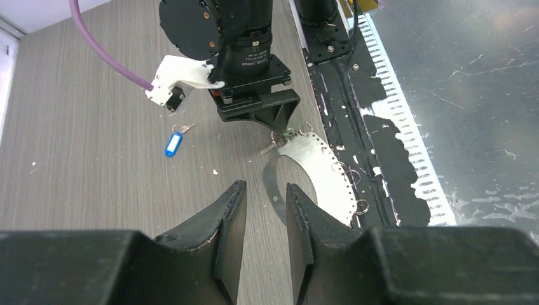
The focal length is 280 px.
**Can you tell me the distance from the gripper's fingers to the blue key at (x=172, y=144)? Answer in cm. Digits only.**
38.8

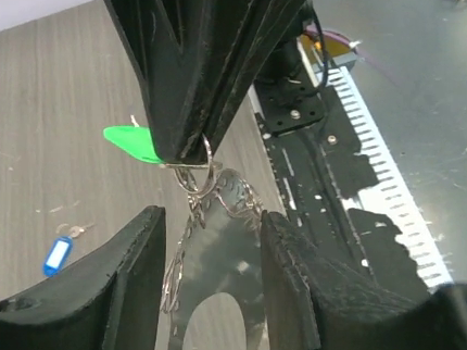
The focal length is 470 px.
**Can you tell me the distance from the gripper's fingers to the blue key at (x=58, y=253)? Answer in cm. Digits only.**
44.0

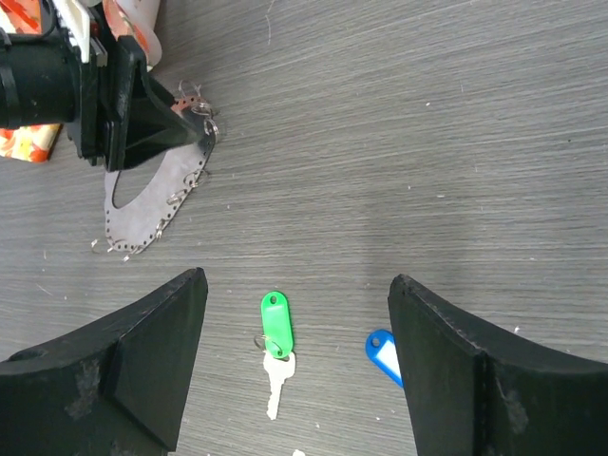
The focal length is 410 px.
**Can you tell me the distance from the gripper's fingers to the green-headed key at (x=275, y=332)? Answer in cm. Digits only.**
16.6

